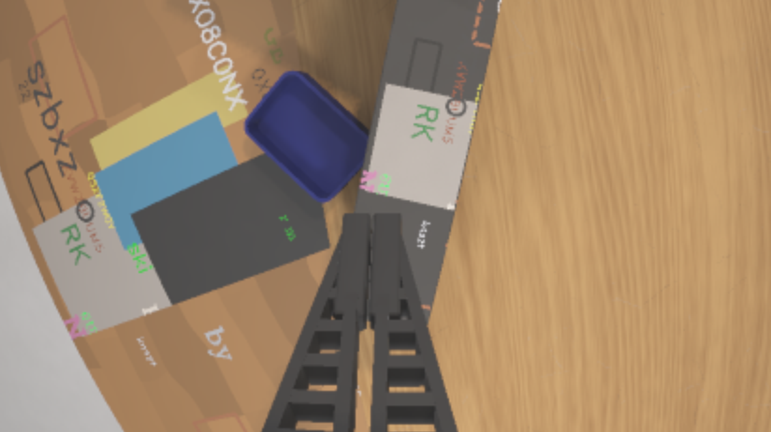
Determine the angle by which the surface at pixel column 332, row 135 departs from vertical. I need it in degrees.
90
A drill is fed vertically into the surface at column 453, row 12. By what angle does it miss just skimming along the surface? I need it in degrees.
90
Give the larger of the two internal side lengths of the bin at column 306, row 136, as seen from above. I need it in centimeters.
7.0
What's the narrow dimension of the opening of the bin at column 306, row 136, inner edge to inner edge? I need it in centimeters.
4.8
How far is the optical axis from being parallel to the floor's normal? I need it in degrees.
15
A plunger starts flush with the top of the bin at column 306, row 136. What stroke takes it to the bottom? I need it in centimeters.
1.9
